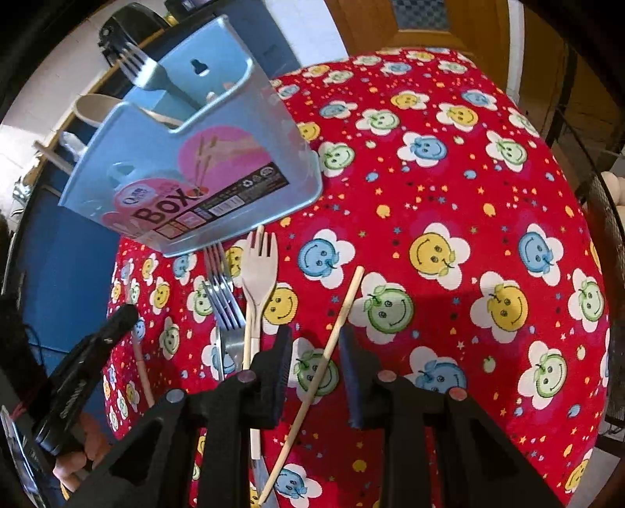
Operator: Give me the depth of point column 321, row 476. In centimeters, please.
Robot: 11.2 centimeters
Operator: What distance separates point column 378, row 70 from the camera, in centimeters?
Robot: 21.0 centimeters
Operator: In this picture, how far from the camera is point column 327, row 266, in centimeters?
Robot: 15.5 centimeters
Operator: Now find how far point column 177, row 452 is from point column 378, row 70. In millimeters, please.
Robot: 363 millimeters
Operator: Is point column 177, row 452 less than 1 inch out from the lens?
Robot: No
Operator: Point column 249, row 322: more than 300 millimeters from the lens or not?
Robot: No
